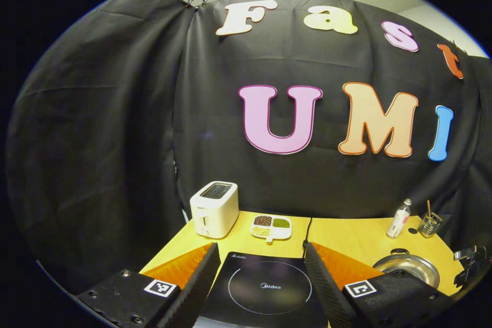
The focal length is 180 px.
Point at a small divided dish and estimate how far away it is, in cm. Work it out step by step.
Pixel: (271, 226)
Edge pixels: (250, 228), (291, 230)
Size in the image = √((291 - 250)² + (230 - 228)²) = 41 px
True size ≈ 15.7 cm
Depth = focal length × true size / size in the image = 180 × 15.7 / 41 = 68.9 cm
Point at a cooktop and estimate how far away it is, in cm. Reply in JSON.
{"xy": [247, 291], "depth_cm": 30.9}
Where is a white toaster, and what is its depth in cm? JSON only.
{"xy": [215, 200], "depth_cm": 55.1}
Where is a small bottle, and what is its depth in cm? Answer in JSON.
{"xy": [401, 215], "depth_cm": 49.2}
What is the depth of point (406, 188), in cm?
60.0
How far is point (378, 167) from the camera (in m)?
0.595
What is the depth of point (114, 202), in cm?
47.6
